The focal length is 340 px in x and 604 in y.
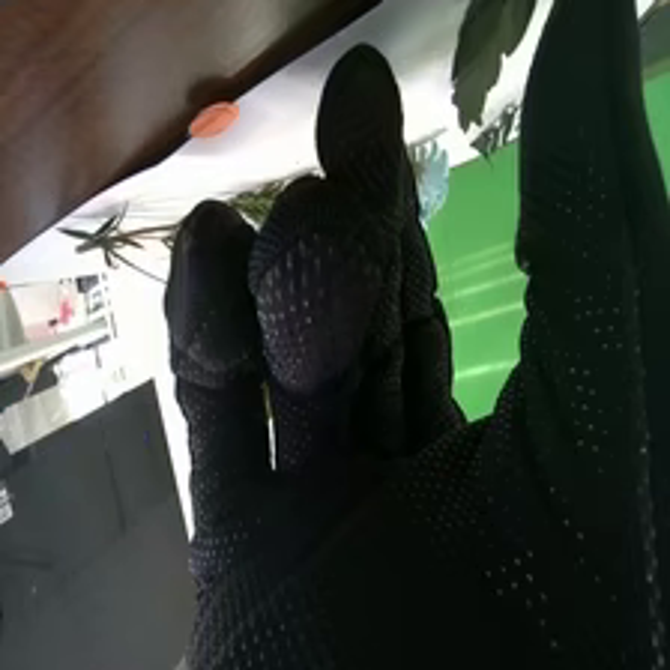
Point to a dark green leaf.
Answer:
(486, 52)

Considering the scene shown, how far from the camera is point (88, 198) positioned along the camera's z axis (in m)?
0.128

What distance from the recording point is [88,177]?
115 mm

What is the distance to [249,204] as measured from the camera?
0.200 m

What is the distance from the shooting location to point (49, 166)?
102 mm

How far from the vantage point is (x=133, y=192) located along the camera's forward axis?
0.452ft

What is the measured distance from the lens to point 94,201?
0.131 meters

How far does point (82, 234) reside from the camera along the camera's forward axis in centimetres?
15.4
